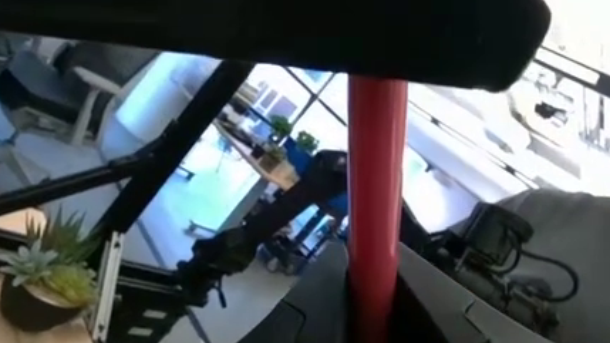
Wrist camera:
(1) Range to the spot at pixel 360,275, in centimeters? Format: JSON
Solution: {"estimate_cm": 7.9}
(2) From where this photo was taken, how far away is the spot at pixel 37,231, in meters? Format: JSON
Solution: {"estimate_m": 0.599}
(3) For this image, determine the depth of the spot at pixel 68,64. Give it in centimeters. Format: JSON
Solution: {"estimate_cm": 257.7}
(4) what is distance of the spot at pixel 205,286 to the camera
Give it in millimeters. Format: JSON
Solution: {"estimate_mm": 898}
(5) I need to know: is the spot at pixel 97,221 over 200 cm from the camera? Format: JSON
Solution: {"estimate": false}
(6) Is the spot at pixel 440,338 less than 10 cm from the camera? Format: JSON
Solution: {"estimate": true}
